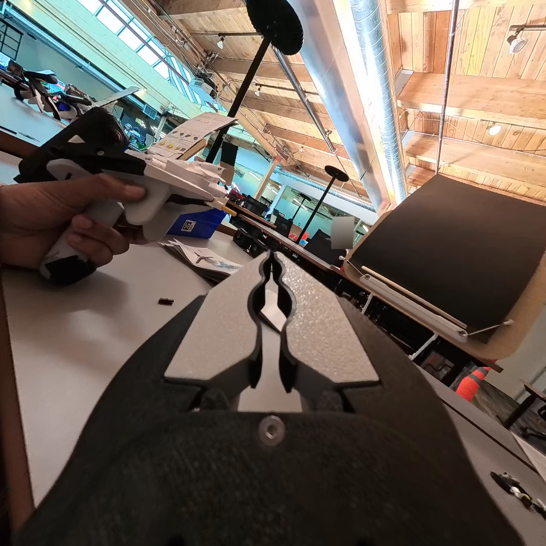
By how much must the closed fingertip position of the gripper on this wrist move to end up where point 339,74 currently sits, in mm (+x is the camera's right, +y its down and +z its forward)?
(788, -2337, 2555)

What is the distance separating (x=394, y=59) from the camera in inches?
116.83

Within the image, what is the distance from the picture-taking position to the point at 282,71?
4268 mm

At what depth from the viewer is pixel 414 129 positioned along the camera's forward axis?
13.306 feet

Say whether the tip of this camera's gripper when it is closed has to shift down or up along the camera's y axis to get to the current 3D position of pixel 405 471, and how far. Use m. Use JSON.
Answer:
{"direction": "down", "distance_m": 0.053}

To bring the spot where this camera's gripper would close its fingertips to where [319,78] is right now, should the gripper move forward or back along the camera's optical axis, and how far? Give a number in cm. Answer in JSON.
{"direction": "forward", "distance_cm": 248.1}

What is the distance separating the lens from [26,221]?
0.597 ft

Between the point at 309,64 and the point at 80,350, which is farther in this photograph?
the point at 309,64

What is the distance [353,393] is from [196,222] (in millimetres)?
579

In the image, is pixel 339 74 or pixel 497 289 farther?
pixel 339 74

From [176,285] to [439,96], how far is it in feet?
13.375

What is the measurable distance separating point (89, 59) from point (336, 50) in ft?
17.599

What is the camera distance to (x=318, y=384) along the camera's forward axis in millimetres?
67

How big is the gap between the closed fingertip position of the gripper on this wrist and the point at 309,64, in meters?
3.250

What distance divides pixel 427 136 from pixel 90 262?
17.447ft

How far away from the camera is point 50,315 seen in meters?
0.174

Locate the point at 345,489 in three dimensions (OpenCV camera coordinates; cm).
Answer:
(1.3, 4.0, 4.2)

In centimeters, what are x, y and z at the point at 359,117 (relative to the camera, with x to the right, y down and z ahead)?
(128.3, -229.2, 338.4)

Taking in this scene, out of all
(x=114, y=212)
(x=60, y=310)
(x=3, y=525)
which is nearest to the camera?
(x=3, y=525)

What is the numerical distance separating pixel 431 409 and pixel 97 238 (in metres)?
0.259

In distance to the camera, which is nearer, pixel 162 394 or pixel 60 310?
pixel 162 394

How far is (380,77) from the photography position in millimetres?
2444

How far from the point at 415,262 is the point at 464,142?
4.650 metres

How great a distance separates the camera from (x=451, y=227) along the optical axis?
0.530 metres

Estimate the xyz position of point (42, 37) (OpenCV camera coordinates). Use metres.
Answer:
(-4.403, -4.500, 4.370)

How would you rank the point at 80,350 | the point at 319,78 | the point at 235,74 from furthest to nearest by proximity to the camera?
the point at 235,74, the point at 319,78, the point at 80,350

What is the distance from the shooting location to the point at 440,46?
262.0 centimetres
